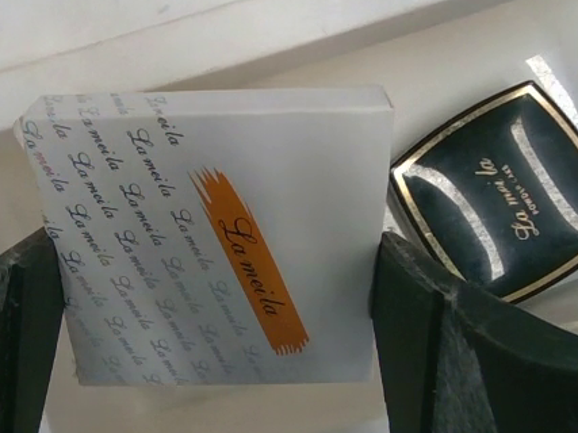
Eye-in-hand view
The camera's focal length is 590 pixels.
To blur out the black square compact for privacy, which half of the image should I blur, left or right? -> right
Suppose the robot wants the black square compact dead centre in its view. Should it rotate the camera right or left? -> right
